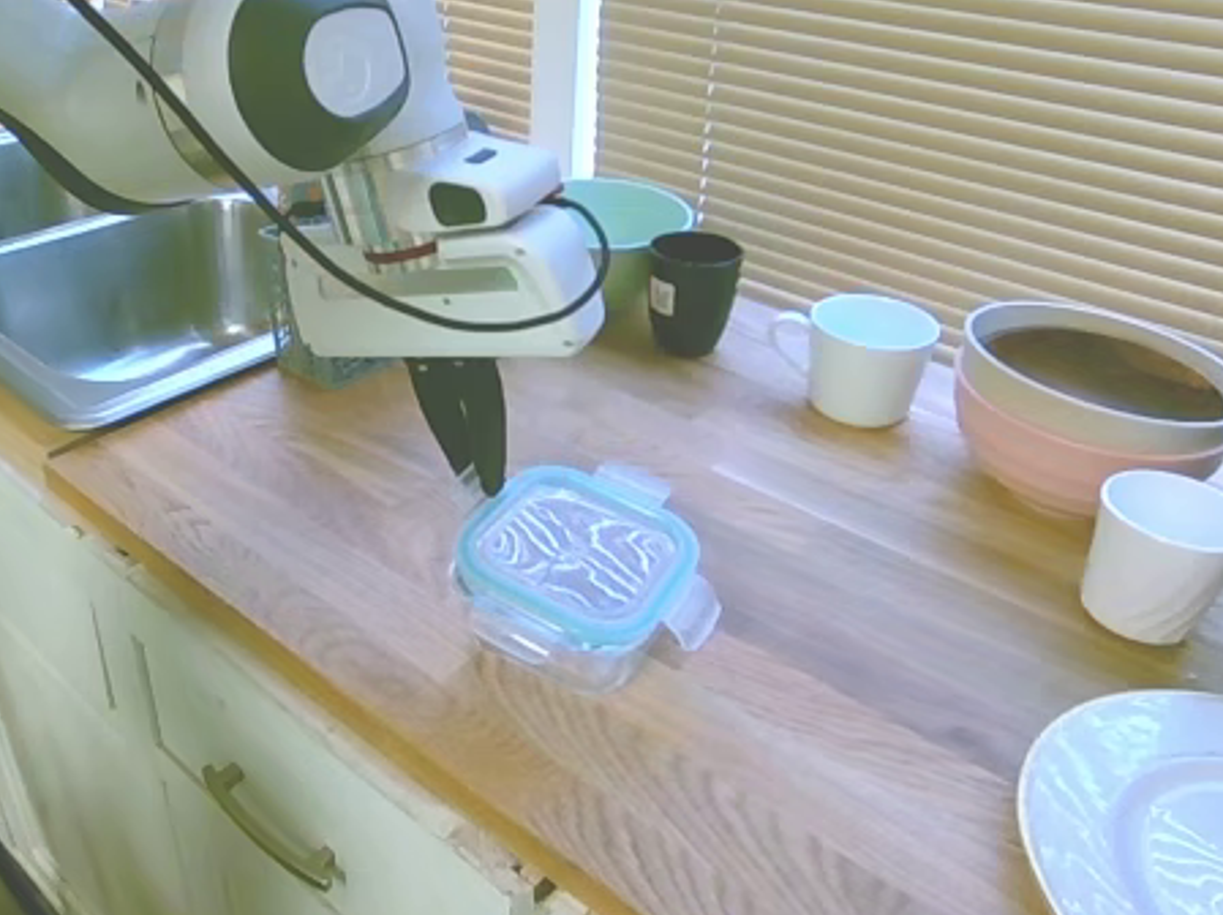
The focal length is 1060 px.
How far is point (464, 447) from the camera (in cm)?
65.0
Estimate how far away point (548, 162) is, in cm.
55.6
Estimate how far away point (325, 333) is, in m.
0.654
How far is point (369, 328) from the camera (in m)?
0.631
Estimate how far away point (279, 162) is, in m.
0.461
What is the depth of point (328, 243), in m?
0.617
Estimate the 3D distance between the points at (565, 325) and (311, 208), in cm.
18.0
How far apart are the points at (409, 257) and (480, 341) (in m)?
0.061
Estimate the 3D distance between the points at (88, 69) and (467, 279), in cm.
21.3
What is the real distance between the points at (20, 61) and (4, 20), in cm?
1.8
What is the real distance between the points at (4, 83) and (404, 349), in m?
0.260
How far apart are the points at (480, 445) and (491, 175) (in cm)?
17.5
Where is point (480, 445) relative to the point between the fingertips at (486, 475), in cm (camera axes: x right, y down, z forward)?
-0.4, -2.0, -2.6
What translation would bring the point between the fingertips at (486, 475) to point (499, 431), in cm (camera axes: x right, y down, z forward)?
0.8, -2.8, -1.6
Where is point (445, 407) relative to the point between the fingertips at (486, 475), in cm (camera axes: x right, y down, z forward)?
-2.5, -4.3, -2.6
